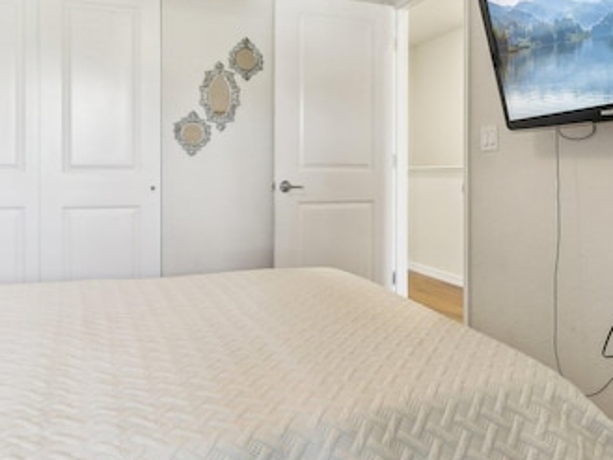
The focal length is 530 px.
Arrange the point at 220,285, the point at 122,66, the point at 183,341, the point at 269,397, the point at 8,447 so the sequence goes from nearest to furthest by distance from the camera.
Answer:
the point at 8,447 → the point at 269,397 → the point at 183,341 → the point at 220,285 → the point at 122,66

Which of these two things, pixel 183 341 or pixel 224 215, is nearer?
pixel 183 341

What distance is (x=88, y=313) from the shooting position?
1.47 meters

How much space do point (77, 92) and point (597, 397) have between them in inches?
112

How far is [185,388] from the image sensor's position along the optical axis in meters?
0.99

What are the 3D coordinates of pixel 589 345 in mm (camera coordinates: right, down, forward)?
(1094, 434, 2054)

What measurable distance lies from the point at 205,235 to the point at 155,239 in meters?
0.29

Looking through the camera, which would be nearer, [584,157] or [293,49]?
[584,157]

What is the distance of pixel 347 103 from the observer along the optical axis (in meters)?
3.23

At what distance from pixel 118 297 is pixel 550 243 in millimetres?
1697

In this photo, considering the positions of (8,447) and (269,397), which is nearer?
(8,447)

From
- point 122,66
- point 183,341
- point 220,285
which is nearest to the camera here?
point 183,341

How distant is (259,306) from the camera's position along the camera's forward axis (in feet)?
4.93

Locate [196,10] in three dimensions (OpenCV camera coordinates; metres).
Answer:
(-0.65, -1.31, 3.01)

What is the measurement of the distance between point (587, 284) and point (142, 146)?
7.70ft

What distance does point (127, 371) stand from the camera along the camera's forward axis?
1.06 m

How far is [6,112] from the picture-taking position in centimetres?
278

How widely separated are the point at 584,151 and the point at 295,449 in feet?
5.64

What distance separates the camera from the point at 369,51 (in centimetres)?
324

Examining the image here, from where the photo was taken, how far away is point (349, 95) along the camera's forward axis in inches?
127

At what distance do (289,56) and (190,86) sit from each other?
0.62 metres

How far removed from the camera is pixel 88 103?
9.46 ft

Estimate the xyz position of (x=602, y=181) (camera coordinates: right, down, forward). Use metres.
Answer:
(1.12, -0.19, 1.93)
